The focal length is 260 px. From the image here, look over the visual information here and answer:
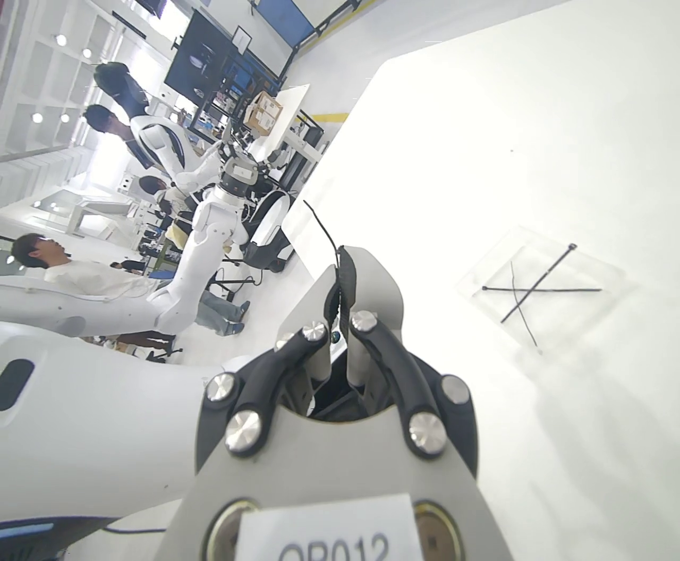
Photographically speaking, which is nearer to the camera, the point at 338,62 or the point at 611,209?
the point at 611,209

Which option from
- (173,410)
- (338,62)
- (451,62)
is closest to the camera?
(173,410)

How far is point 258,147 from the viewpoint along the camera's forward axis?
181.6 cm

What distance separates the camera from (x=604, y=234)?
230 millimetres

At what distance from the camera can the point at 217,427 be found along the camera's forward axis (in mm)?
66

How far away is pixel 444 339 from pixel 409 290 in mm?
89

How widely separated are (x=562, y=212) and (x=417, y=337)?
216mm

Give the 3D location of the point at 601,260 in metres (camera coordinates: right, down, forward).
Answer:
(0.243, -0.009, 0.226)

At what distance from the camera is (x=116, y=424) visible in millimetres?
325

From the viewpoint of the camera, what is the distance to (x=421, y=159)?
1.452 ft

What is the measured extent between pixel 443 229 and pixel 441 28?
215.3cm

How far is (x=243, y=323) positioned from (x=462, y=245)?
8.942 ft

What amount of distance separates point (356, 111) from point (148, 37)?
5853 millimetres

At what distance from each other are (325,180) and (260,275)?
219.4 cm

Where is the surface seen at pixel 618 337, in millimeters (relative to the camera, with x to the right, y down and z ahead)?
(231, 57, 201)

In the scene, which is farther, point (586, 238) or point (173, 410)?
point (173, 410)

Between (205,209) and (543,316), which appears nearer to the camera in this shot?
(543,316)

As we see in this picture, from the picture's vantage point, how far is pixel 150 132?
1359 mm

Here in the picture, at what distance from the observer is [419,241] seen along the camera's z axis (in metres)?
0.383

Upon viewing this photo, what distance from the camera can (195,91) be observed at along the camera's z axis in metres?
3.867

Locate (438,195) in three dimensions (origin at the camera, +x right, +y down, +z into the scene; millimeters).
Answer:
(155, -120, 388)

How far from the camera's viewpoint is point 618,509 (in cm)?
17.0

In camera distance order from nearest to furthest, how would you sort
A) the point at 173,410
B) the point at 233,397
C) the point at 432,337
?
the point at 233,397 < the point at 432,337 < the point at 173,410
